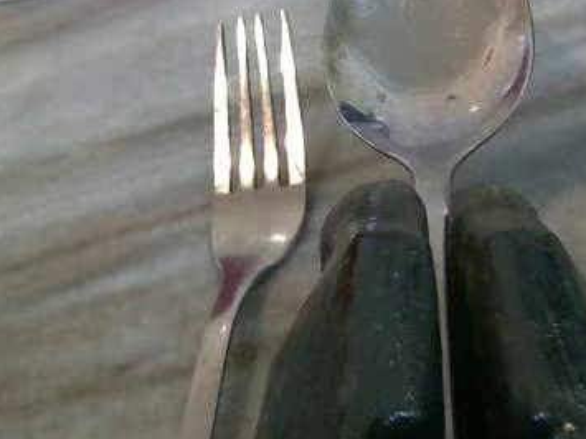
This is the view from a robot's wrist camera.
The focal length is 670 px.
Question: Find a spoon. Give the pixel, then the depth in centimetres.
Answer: 430,12, 12.3 centimeters

